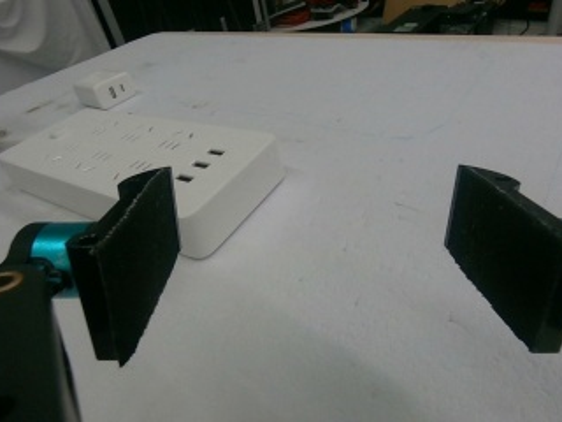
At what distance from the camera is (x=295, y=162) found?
0.854ft

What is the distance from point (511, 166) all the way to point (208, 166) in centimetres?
17.3

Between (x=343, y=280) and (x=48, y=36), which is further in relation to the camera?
(x=48, y=36)

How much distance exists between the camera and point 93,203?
0.767 feet

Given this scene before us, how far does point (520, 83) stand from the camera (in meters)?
0.29

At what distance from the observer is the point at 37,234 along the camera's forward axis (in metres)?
0.08

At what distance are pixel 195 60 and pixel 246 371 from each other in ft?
1.50

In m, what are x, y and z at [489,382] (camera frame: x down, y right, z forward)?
(0.058, 0.071, 0.129)

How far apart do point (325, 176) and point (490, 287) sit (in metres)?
0.15

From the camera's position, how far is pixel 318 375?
14.2 cm

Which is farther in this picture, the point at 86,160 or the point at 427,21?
the point at 427,21

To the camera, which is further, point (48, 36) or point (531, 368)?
point (48, 36)

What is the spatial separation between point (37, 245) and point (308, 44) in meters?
0.45

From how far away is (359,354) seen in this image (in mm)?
146

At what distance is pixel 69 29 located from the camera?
5.035ft

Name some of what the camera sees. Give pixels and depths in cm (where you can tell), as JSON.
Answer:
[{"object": "charger", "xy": [106, 87], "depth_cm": 41.2}, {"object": "strip", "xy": [137, 166]}]

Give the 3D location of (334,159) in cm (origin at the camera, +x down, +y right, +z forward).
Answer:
(-3.5, 3.6, 25.5)

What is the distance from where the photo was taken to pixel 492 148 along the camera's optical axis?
0.23 meters
